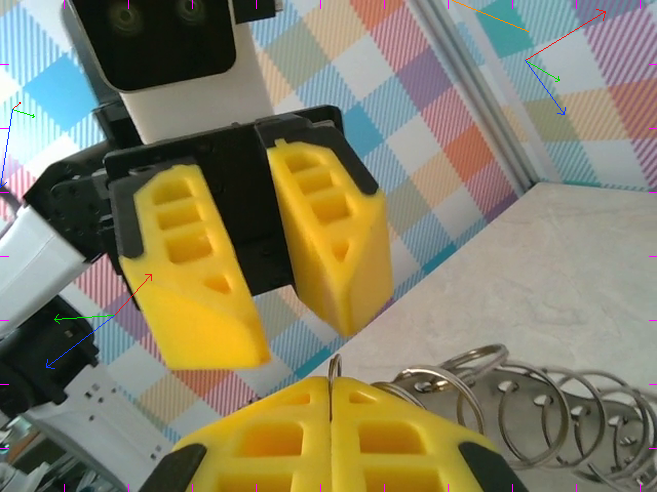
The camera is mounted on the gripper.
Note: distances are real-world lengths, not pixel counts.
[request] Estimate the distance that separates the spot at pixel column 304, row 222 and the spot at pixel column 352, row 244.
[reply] 16 millimeters
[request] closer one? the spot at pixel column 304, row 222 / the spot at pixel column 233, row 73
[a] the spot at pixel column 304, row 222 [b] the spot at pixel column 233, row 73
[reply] a
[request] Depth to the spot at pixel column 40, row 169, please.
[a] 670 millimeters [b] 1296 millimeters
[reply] a
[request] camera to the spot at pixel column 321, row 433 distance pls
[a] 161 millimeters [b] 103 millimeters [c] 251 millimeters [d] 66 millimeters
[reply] d
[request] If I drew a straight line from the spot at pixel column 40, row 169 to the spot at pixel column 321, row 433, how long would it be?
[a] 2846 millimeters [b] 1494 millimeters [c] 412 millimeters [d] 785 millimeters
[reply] d
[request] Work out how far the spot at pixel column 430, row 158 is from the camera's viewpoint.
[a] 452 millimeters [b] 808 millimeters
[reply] b
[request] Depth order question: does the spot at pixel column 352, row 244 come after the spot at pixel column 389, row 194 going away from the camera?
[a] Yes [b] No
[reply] b
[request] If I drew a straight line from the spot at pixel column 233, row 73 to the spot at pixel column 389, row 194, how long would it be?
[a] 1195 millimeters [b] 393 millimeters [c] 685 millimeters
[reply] c
